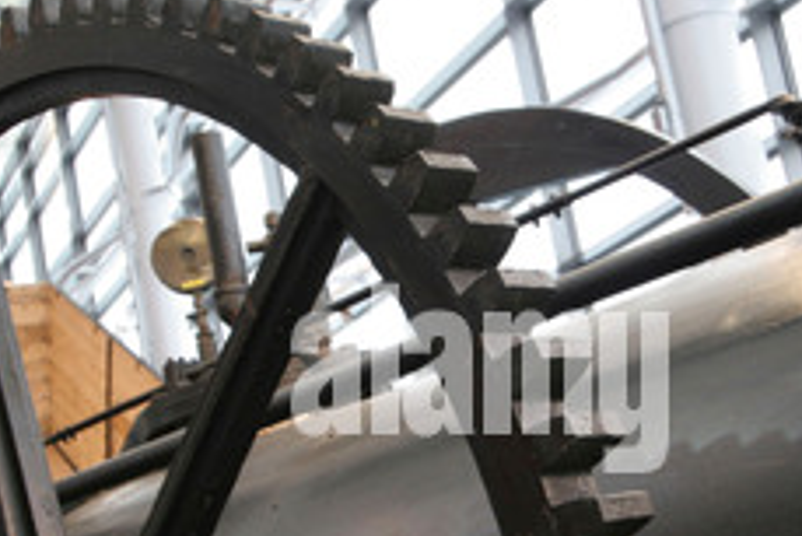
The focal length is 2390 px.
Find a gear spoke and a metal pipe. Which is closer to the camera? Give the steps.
Gear spoke: pixel (211, 446), depth ≈ 215.8 cm
Metal pipe: pixel (222, 225), depth ≈ 329.6 cm
Comparison: 215.8 < 329.6
Closer: gear spoke
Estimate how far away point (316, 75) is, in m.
2.030
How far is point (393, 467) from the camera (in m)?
2.396
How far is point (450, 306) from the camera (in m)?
1.901
